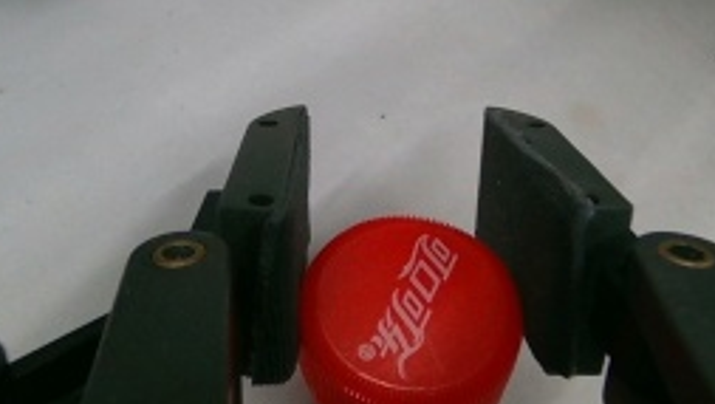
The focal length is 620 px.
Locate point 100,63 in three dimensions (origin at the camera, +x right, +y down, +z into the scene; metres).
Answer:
(-0.053, -0.029, 0.125)

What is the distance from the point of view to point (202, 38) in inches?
5.17

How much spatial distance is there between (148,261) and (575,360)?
0.056m

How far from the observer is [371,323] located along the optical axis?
0.264 ft

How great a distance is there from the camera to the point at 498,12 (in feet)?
0.492

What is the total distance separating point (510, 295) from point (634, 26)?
0.105 metres

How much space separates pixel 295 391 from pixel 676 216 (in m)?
0.083

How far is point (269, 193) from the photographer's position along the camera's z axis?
80 millimetres

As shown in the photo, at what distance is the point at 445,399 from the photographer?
0.076 meters

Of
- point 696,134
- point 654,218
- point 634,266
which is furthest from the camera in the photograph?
point 696,134

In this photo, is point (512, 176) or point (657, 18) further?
point (657, 18)

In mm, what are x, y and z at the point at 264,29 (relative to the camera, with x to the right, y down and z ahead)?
(-21, -39, 135)

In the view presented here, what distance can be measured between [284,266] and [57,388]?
2.8cm

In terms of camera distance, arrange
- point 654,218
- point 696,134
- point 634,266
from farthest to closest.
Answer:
point 696,134
point 654,218
point 634,266

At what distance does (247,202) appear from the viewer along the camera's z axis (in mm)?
78

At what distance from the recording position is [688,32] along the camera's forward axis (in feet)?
0.522

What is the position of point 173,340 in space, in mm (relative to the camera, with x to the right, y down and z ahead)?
(-18, 13, 61)

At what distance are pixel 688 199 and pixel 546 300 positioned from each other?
70 millimetres

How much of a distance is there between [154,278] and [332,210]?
1.73 inches

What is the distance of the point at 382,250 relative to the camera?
0.284 feet

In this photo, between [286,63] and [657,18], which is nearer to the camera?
[286,63]

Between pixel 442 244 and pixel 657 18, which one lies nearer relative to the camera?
pixel 442 244

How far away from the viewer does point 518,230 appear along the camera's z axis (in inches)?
3.62
